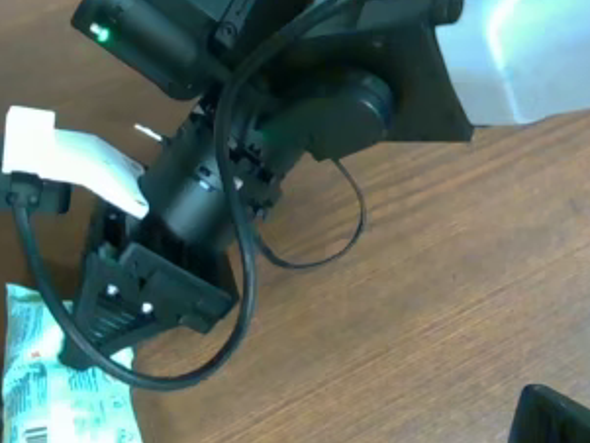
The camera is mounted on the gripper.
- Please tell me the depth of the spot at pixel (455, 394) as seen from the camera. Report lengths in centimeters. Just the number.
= 38.1
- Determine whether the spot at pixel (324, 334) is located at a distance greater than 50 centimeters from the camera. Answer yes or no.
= no
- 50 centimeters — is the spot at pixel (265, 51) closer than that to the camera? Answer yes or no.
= yes
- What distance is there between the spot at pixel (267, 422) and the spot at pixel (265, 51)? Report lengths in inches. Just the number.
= 8.6
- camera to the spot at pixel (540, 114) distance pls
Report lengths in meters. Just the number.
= 0.211
